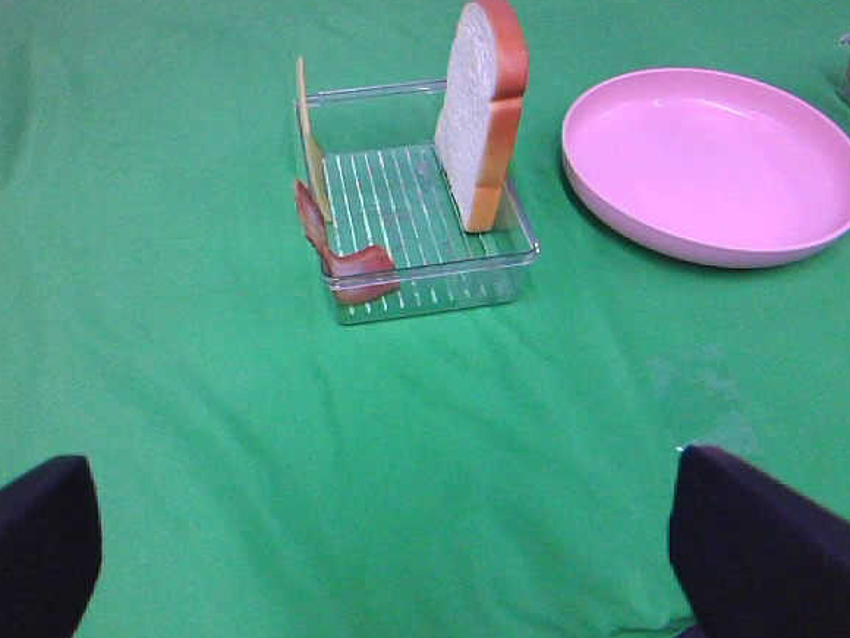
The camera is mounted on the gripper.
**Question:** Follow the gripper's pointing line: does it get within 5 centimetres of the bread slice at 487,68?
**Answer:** Nope.

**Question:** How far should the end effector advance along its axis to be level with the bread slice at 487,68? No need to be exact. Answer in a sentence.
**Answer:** The approach-axis offset between the TCP and the bread slice at 487,68 is 36 centimetres.

